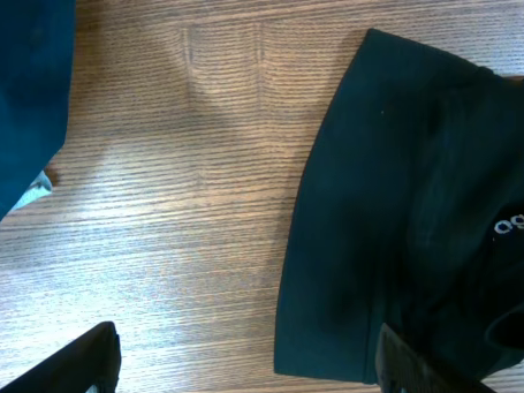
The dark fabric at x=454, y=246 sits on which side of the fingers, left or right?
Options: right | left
right

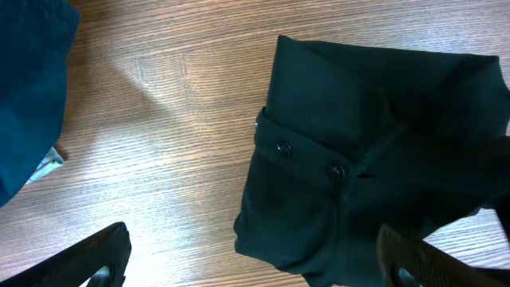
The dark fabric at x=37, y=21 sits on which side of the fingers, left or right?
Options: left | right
left

